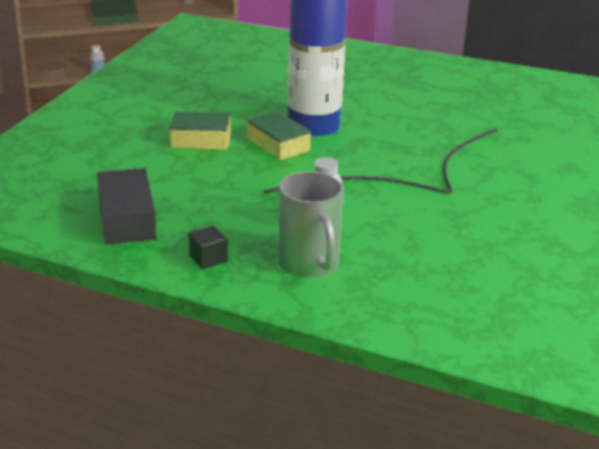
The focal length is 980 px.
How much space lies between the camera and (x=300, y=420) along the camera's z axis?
7.773ft

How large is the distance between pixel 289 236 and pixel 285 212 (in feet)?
0.110

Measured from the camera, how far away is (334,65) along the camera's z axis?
1542mm

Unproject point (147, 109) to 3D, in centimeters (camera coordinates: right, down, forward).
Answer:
(-26.1, -19.8, 167.1)

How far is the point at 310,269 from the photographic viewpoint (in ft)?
4.104

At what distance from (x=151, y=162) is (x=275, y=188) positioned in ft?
0.690

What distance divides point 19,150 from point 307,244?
56.2 cm

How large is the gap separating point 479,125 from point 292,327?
2.081 feet

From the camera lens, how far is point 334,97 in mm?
1573

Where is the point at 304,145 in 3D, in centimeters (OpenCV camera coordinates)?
(0.8, -12.3, 154.3)

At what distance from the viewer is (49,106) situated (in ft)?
5.483

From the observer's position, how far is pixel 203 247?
4.088ft

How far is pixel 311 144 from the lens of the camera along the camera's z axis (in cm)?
157.4

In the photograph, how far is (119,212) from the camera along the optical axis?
4.233 ft
